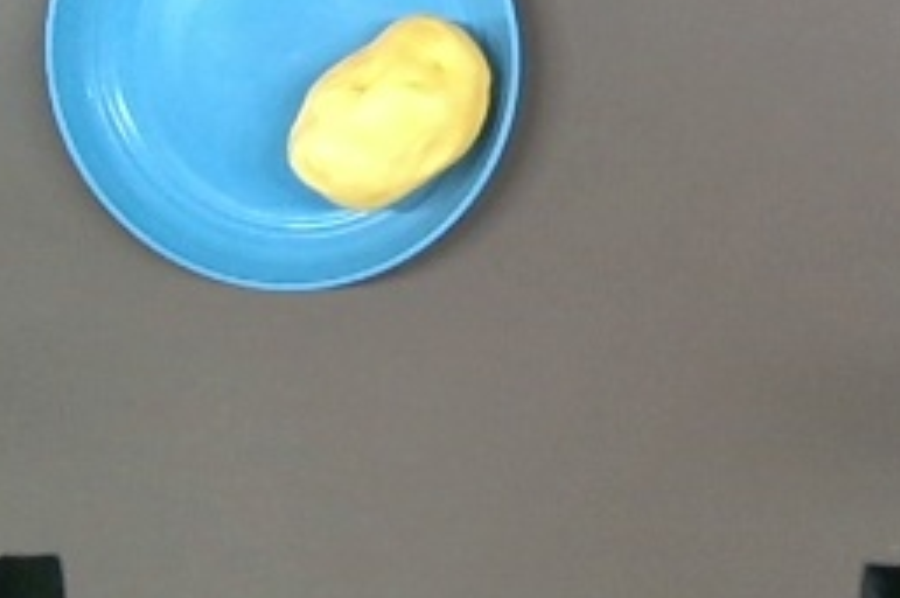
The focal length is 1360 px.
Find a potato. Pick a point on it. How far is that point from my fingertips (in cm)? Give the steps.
Where the fingertips would meet: pixel (476, 596), depth ≈ 16.4 cm
Potato: pixel (390, 110), depth ≈ 54.1 cm
Forward = object depth - fingertip depth = 54.1 - 16.4 = 37.7 cm
Right of the fingertips ≈ -5.9 cm
Down from the fingertips ≈ -5.7 cm
Straight-line distance = sqrt(forward^2 + right^2 + down^2) = sqrt(37.7^2 + (-5.9)^2 + (-5.7)^2) = 38.6 cm
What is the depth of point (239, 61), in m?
0.587
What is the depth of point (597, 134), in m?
0.594
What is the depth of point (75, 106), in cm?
57.8
